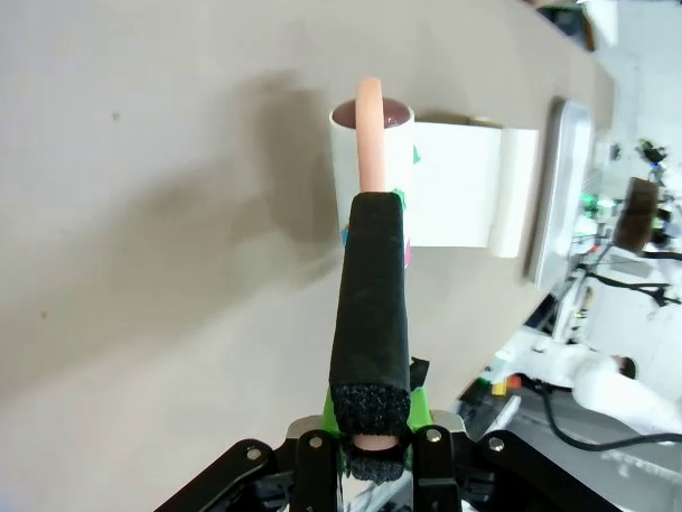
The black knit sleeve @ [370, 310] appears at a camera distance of 12.0 centimetres.
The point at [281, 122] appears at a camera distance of 22.5 centimetres.
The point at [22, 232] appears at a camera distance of 13.7 centimetres.
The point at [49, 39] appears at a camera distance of 12.0 centimetres.
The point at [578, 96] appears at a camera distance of 71.9 centimetres.
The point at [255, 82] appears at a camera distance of 20.3 centimetres.
